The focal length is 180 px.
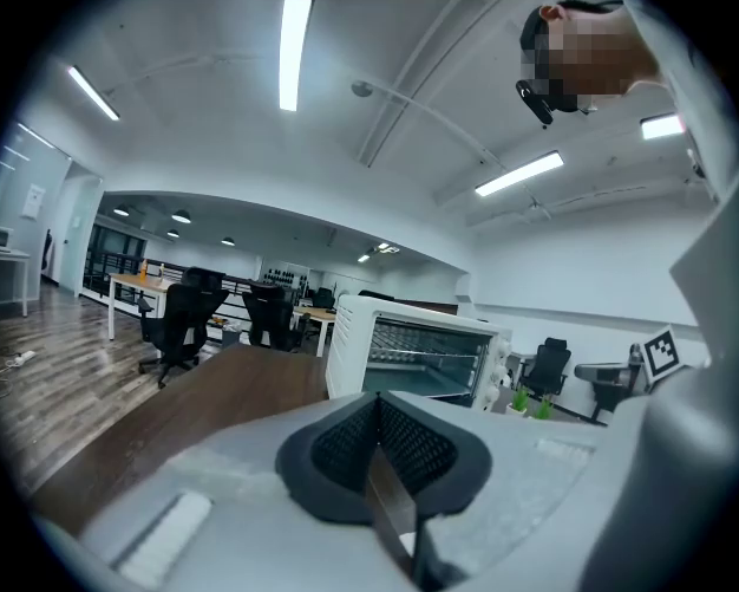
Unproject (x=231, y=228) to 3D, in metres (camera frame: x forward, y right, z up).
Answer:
(3.370, -3.168, 1.563)

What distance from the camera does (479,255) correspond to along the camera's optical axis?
10.489ft

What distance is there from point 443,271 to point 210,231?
557.9 centimetres

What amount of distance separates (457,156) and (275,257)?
12.994 ft

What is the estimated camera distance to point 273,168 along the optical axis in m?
2.063

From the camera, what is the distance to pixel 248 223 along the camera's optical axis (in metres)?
3.459

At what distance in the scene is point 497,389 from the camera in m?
0.367

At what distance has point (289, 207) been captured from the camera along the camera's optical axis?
7.313 feet

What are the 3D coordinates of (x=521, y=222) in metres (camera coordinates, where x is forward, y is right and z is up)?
(2.403, 2.613, 1.270)

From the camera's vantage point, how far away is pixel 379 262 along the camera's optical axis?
4524 mm

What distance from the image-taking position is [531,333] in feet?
6.927

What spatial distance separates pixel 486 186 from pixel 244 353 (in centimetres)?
265.9

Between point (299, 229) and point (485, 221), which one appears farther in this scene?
point (299, 229)

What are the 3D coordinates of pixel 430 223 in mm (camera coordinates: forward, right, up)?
(2968, 1084, 1290)

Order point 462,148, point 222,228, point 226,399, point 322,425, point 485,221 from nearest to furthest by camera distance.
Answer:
point 322,425
point 226,399
point 462,148
point 485,221
point 222,228

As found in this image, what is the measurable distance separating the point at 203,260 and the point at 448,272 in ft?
19.448

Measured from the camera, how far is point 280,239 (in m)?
3.720

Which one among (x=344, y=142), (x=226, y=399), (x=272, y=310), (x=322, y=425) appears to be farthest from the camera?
(x=344, y=142)

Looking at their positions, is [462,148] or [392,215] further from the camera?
[392,215]

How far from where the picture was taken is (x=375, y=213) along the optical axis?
2641 mm

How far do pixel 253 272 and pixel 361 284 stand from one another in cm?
274.9

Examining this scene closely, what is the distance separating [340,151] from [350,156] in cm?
16.6

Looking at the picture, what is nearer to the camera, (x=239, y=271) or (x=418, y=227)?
(x=418, y=227)
